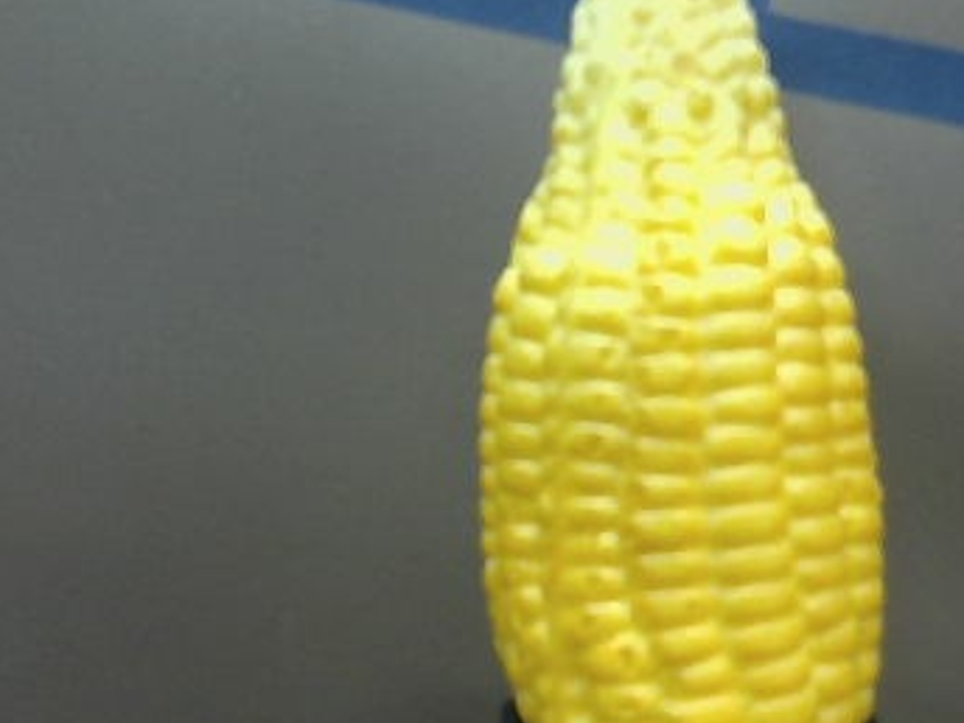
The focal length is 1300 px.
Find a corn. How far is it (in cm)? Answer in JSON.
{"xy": [676, 432], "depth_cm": 12.3}
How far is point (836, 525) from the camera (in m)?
0.129
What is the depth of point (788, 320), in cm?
12.6
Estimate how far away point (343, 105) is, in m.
0.189
